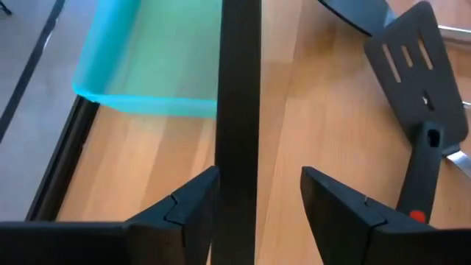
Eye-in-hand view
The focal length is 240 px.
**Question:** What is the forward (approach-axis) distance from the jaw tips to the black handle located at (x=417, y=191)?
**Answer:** 8.6 cm

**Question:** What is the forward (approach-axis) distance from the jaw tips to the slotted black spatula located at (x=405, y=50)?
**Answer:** 16.9 cm

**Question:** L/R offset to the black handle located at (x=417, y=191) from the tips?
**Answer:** 15.2 cm to the right

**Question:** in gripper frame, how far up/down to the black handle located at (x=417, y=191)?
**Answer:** 6.5 cm down

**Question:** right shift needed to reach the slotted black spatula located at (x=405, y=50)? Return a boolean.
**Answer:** True

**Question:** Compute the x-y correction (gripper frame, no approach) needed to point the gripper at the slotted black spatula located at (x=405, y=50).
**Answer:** 16.7 cm to the right; 5.4 cm up

